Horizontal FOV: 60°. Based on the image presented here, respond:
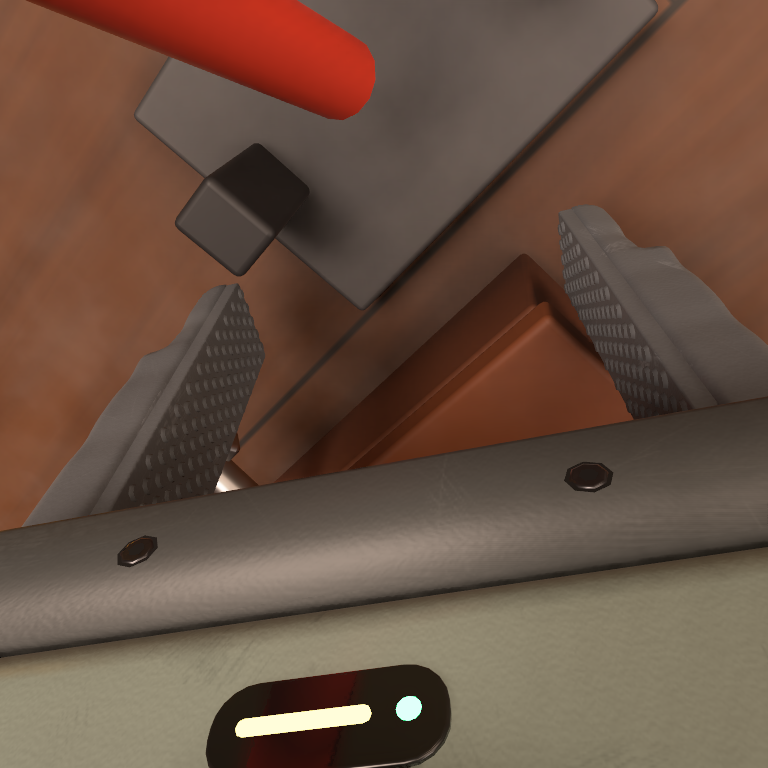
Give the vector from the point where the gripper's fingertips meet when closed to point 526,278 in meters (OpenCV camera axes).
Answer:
(0.035, -0.003, 0.003)

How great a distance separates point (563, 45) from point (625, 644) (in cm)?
15.3

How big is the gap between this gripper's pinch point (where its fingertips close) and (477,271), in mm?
38

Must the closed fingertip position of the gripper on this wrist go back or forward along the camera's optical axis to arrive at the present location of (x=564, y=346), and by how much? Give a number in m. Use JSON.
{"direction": "back", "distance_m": 0.030}

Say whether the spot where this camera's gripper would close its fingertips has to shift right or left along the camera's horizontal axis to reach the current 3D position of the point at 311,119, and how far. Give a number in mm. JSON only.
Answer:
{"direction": "left", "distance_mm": 24}

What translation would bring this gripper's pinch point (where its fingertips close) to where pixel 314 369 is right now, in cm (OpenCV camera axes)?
(-3.0, 2.2, 5.2)

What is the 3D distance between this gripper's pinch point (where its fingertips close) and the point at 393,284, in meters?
0.03

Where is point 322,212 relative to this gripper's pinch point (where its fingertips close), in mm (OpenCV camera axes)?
(-23, -22, 5)

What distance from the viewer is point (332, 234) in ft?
0.63

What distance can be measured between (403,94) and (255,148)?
0.04 meters

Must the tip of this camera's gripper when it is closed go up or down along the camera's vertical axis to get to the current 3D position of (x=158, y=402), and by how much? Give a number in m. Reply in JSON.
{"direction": "down", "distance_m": 0.030}

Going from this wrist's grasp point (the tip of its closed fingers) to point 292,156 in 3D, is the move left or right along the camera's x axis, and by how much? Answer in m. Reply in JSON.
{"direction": "left", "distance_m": 0.030}

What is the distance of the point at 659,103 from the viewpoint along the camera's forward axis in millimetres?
180

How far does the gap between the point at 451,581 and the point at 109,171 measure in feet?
0.63

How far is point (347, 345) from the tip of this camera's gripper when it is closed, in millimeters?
51

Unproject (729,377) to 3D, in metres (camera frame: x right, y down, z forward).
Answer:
(0.049, -0.001, 0.093)

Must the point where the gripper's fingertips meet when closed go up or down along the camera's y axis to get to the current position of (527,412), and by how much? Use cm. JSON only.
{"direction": "down", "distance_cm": 3.4}

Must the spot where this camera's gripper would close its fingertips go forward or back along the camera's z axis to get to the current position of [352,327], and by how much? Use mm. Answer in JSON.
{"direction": "forward", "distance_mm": 42}

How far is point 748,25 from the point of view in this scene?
6.66 inches

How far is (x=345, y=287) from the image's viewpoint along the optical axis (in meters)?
0.20
